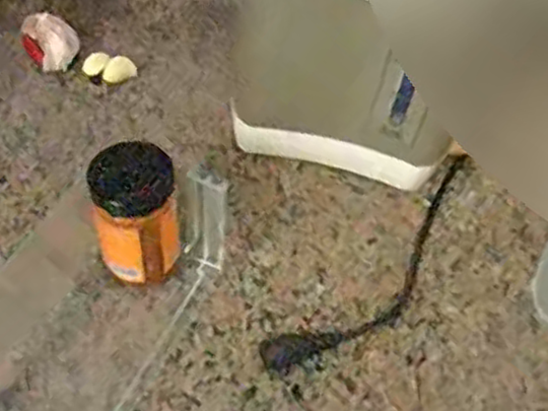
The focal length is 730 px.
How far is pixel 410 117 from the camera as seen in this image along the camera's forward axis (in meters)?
0.57

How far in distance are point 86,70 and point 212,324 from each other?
280mm

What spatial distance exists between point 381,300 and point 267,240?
98 millimetres

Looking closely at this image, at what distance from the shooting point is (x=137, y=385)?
504 millimetres

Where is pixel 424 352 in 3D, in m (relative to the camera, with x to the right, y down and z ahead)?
(0.106, 0.106, 0.550)

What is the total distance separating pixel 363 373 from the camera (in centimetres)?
53.2

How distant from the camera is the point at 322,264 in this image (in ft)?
1.92

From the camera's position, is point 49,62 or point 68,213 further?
point 49,62

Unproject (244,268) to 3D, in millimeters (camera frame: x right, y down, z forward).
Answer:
(-24, 49, 572)

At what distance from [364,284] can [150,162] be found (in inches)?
7.77

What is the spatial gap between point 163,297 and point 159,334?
3.2cm

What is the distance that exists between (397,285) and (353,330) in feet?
0.17

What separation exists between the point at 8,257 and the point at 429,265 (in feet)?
1.09

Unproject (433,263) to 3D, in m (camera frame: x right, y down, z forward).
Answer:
(0.121, 0.045, 0.595)

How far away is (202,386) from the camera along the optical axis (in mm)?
513

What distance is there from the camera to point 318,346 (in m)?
0.54

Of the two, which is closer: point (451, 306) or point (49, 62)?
point (451, 306)

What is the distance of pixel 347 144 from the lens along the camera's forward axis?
62.4cm

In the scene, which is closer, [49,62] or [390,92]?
[390,92]

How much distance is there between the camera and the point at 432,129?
1.899 feet

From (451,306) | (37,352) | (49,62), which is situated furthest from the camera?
(49,62)

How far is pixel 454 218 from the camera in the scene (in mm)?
625

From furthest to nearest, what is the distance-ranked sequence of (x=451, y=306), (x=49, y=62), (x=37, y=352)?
(x=49, y=62), (x=451, y=306), (x=37, y=352)
